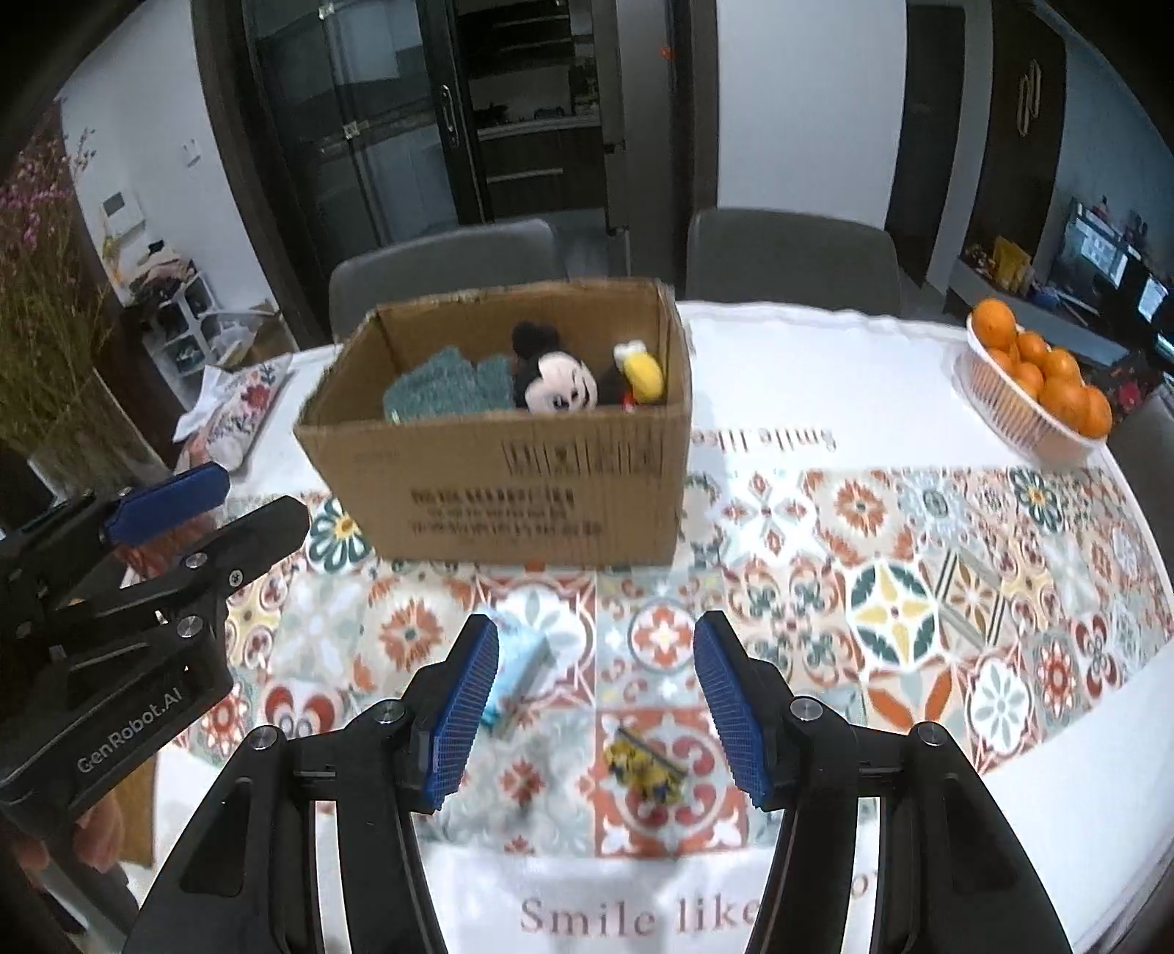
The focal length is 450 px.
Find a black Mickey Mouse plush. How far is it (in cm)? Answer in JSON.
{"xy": [552, 382], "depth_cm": 31.1}
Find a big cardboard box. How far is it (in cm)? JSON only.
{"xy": [588, 488], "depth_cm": 25.1}
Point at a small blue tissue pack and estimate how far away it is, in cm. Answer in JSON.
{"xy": [523, 650], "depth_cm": 27.0}
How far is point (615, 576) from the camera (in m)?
0.328
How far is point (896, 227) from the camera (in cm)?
202.7
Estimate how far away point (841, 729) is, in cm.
6.9
